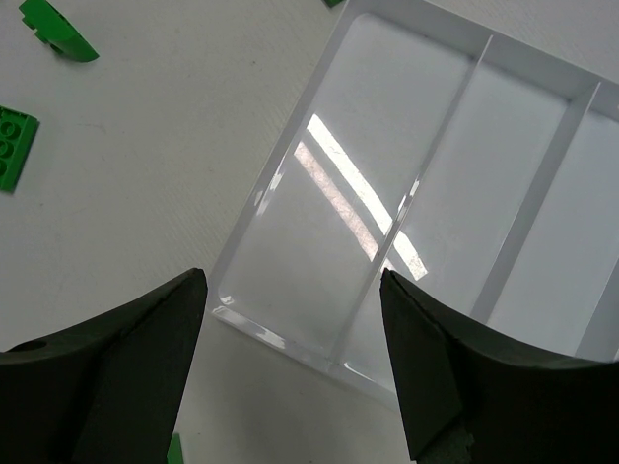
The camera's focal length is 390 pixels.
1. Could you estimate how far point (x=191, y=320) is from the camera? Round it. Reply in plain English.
Relative to the camera, point (x=191, y=320) sits at a depth of 13 cm.
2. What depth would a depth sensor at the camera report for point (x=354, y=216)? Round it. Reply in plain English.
The camera is separated from point (x=354, y=216) by 30 cm.
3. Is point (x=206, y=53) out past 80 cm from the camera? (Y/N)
N
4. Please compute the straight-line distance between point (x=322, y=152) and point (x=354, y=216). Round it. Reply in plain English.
The vector from point (x=322, y=152) to point (x=354, y=216) has a length of 6 cm.
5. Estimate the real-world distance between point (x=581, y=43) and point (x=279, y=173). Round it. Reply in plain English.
distance from point (x=581, y=43) to point (x=279, y=173) is roughly 26 cm
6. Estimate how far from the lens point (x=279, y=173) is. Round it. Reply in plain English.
As far as I can tell, point (x=279, y=173) is 30 cm from the camera.
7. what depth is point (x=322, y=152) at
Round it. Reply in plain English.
The depth of point (x=322, y=152) is 30 cm.
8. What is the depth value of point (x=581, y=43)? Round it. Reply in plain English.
Seen from the camera, point (x=581, y=43) lies at a depth of 30 cm.
